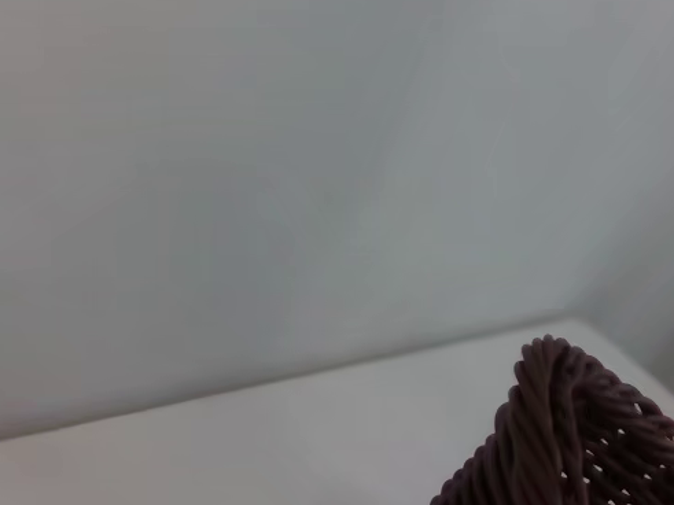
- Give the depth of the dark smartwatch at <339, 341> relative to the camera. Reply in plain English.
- There isn't a dark smartwatch in this view.
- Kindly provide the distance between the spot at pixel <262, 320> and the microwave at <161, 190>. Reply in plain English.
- I can't spot any microwave.
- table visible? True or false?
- true
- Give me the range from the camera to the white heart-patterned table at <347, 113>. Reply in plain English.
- I can't find the white heart-patterned table in this picture.
